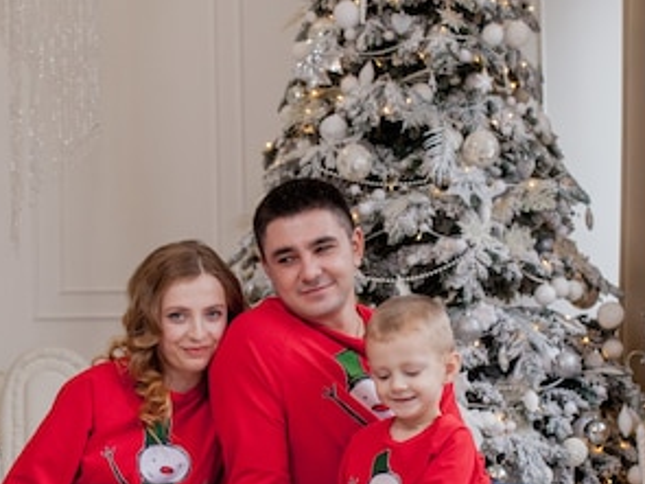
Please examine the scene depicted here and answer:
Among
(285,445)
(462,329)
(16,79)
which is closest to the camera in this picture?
(285,445)

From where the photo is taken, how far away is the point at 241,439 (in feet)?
10.8

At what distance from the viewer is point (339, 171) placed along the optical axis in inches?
207

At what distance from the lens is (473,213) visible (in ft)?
17.1

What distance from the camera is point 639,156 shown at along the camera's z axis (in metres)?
5.89

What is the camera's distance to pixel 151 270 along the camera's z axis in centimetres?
342

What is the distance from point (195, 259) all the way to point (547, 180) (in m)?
2.13

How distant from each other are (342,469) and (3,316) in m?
3.69

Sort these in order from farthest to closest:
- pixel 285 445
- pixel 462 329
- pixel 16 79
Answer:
pixel 16 79
pixel 462 329
pixel 285 445

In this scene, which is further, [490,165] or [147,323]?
[490,165]

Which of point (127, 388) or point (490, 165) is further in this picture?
point (490, 165)

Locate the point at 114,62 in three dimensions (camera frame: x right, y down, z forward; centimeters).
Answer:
(-75, -64, 683)

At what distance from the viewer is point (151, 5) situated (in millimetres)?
6855

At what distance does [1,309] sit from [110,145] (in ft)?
2.31

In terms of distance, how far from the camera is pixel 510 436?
5.01 metres

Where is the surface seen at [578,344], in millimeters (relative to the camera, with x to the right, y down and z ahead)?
(718, 289, 5358)

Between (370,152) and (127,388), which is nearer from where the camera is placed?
(127,388)

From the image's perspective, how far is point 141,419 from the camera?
3.38 meters

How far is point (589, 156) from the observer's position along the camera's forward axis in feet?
22.3

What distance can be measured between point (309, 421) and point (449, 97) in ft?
7.17

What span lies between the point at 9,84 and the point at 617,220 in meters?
2.21

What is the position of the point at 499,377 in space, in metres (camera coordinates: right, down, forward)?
(0.48, 0.37, 5.22)

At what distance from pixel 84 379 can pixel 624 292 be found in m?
2.80
